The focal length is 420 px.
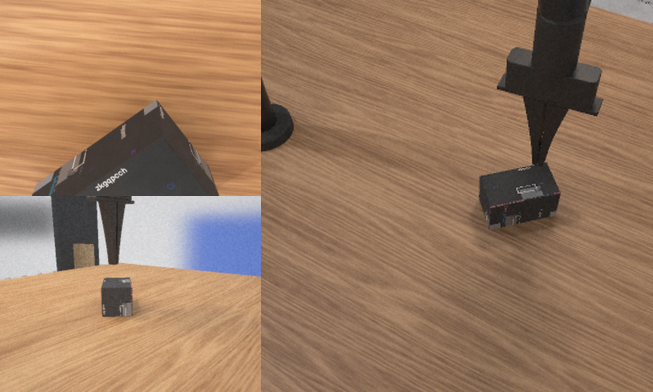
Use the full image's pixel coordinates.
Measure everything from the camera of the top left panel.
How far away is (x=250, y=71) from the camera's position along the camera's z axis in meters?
0.24

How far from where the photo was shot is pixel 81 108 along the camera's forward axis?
0.816 feet

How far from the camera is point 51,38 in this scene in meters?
0.23

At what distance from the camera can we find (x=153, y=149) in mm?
198

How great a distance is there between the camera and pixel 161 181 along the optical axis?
20.4 centimetres

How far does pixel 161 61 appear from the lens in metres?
0.24

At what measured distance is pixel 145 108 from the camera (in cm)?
24.6

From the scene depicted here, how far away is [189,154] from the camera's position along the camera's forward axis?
229mm
